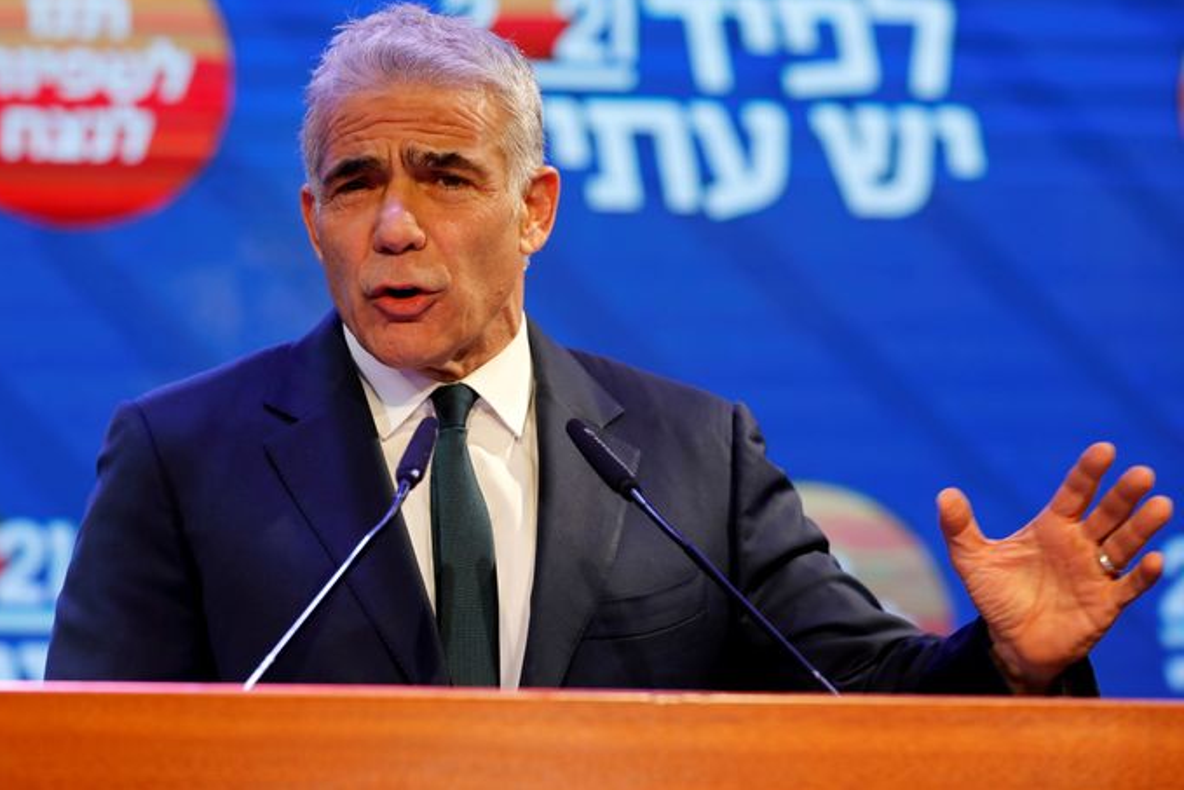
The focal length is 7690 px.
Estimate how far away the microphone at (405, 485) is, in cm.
467.8
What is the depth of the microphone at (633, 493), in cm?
470.2
